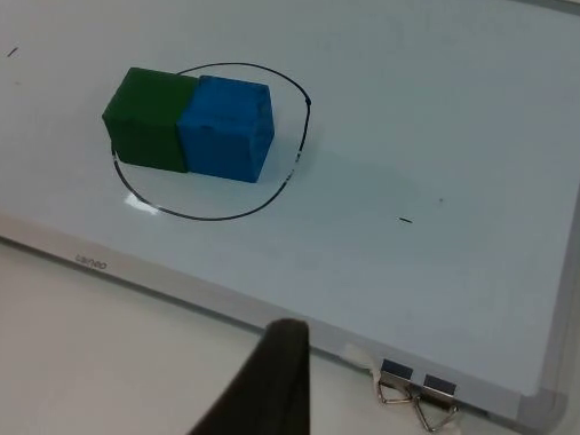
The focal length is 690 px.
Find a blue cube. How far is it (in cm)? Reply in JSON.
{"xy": [224, 125], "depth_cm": 45.6}
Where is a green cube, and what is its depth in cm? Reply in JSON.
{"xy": [141, 115], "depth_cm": 46.4}
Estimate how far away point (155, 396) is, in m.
0.397
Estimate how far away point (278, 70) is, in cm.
56.9
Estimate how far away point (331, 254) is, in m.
0.453
